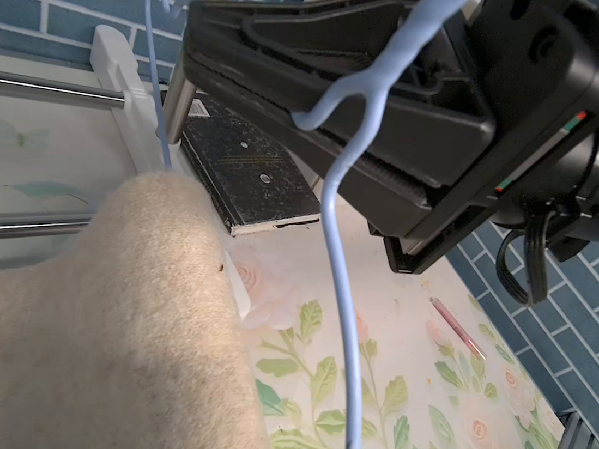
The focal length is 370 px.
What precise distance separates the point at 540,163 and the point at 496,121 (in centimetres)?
2.1

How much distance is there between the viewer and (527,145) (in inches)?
3.64

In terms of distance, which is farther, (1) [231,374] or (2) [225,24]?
(1) [231,374]

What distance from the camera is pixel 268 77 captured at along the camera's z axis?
98 millimetres

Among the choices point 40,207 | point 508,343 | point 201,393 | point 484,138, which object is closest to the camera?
point 484,138

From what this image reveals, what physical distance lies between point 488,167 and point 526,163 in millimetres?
12

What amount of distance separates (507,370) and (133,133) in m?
0.63

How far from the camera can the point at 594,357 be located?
0.56 m

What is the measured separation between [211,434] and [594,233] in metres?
0.18

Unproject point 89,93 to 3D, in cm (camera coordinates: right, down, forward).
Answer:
(-21.5, -12.6, 43.5)

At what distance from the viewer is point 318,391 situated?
37.0cm

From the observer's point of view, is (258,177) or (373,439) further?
(258,177)

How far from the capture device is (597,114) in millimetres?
87

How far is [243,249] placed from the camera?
0.44m

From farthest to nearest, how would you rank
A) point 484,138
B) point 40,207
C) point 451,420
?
1. point 451,420
2. point 40,207
3. point 484,138

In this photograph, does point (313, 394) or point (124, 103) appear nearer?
point (313, 394)

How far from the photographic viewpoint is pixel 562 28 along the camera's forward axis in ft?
0.28

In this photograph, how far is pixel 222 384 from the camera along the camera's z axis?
0.16 m

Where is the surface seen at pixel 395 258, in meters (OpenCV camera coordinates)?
(0.040, 0.013, 0.145)

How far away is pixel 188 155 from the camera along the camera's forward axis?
1.554 ft

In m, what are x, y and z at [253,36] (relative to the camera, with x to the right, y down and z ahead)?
(-0.011, -0.044, 0.101)

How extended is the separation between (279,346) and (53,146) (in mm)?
290

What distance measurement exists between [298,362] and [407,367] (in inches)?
6.38
